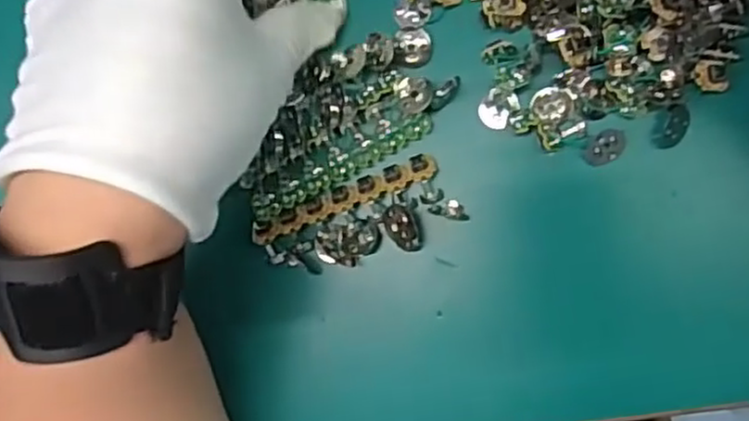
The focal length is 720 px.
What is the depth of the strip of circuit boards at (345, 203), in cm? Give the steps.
Edges: (251, 238), (437, 163)
Actual size ≈ 7.7 cm
Size in the image = sqrt((437 - 251)^2 + (238 - 163)^2) = 201 px
Depth = focal length * actual size / size in the image = 720 * 7.7 / 201 = 27.6 cm
